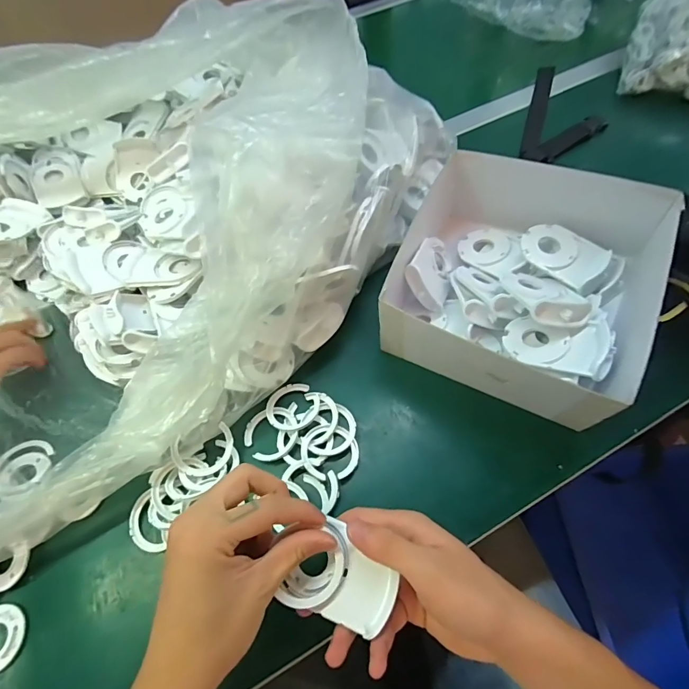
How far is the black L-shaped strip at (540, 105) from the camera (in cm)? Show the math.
Edges: (551, 66), (551, 163)
Physical size: about 14.1 cm
Size in pixels = 163 - 66 = 97 px
Focal length: about 410 px
Distance from the camera = focal length * physical size / size in pixels = 410 * 14.1 / 97 = 59.6 cm
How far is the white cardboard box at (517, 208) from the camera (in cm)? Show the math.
Edges: (391, 265), (657, 327)
Physical size: about 26.1 cm
Size in pixels = sqrt((657 - 391)^2 + (327 - 265)^2) = 273 px
Distance from the camera = focal length * physical size / size in pixels = 410 * 26.1 / 273 = 39.2 cm
